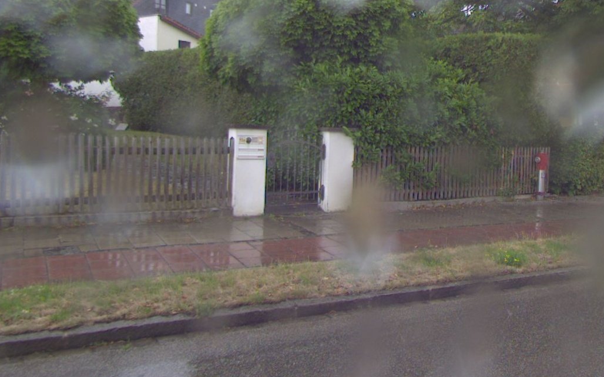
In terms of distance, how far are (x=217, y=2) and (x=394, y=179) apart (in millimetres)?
4266

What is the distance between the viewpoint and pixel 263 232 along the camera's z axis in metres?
8.81

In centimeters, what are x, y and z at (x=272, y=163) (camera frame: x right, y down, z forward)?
(-52, -44, 1071)

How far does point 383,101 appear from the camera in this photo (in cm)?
969

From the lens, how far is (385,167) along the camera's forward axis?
33.0 feet

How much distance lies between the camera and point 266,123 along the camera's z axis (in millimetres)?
10366

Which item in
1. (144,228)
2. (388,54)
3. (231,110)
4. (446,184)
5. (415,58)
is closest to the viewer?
(144,228)

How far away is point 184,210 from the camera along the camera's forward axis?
8.48 metres

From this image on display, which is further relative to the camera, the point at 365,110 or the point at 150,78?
the point at 150,78

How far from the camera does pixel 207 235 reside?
28.1 feet

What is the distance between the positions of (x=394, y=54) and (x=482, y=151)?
2788 mm

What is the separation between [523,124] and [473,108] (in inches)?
58.2

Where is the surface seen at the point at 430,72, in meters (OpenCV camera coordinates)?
(2.56, -2.21, 11.13)

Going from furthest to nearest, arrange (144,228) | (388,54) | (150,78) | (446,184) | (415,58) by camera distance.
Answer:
(150,78)
(415,58)
(446,184)
(388,54)
(144,228)

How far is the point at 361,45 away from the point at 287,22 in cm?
129

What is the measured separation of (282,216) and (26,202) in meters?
3.29

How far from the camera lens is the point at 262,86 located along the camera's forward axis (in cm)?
1089

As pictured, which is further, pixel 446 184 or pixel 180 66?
pixel 180 66

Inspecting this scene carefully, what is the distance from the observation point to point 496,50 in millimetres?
11037

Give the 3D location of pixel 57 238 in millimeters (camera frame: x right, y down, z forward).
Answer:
(-2783, 535, 7174)

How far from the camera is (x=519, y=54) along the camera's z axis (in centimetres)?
1094

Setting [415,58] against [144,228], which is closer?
[144,228]

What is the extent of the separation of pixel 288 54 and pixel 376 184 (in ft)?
8.58
